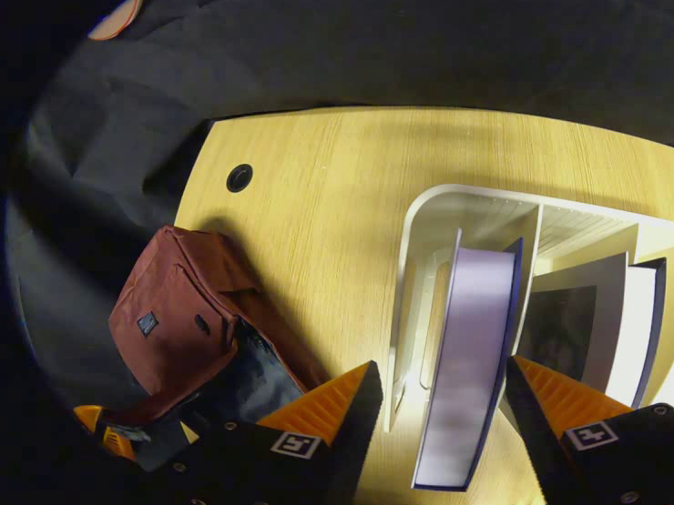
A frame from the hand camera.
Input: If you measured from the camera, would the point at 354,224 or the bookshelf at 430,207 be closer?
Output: the bookshelf at 430,207
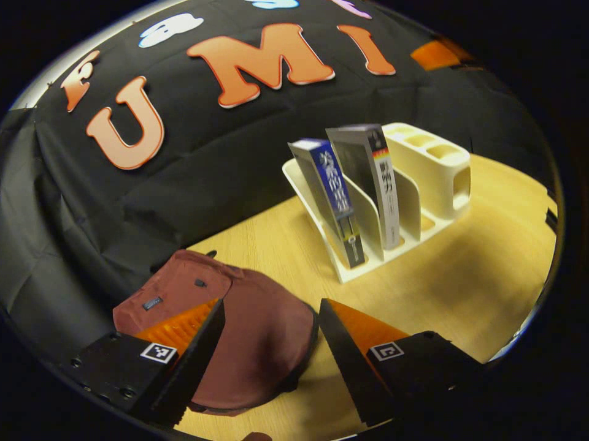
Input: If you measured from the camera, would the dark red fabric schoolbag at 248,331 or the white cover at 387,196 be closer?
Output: the dark red fabric schoolbag
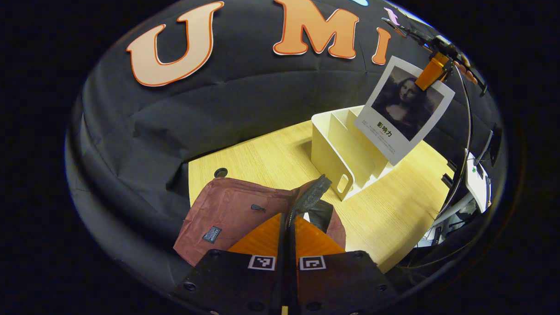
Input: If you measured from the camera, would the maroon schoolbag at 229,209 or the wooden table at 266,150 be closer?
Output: the maroon schoolbag
